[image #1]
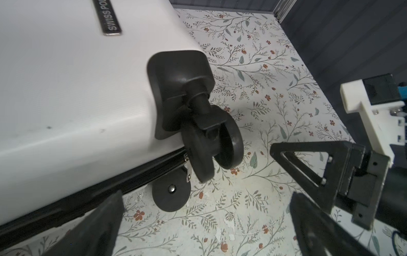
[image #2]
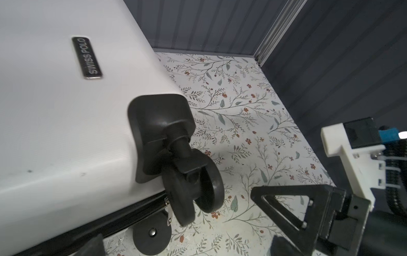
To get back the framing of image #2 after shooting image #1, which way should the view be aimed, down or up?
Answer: Up
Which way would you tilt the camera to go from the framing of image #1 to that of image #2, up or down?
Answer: Up
